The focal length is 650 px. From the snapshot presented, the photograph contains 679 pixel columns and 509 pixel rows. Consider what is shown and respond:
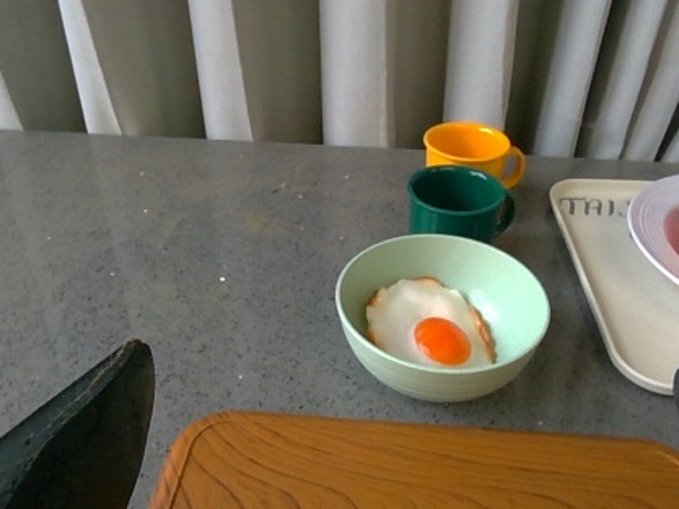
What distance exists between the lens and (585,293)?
1.555ft

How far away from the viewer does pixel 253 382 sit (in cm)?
40.9

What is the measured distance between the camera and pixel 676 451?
1.178 ft

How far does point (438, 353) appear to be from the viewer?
0.40 m

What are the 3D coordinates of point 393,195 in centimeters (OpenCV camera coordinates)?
(5.1, -5.5, 60.8)

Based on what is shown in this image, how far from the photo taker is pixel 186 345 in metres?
0.44

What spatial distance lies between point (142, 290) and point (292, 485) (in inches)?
8.56

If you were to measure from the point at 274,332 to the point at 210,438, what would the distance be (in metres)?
0.10

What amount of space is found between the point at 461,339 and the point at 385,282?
6.6 centimetres

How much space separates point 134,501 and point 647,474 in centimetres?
26.9

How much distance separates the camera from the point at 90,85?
67.0cm

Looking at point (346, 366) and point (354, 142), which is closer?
point (346, 366)

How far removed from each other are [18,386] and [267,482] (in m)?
0.18

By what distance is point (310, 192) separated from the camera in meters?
0.61

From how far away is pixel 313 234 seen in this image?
55.1 centimetres

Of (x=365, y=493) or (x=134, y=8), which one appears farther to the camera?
(x=134, y=8)

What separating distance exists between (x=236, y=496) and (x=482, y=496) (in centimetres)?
12.4

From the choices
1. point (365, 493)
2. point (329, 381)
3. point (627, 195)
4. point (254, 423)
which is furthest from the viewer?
point (627, 195)

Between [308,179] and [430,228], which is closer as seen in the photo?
[430,228]

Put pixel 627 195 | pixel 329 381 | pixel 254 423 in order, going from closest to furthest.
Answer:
1. pixel 254 423
2. pixel 329 381
3. pixel 627 195

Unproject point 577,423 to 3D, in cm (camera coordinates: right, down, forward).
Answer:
(14.0, 10.0, 38.4)

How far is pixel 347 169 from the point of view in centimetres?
65.4

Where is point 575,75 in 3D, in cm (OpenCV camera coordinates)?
(23.1, -17.5, 62.4)
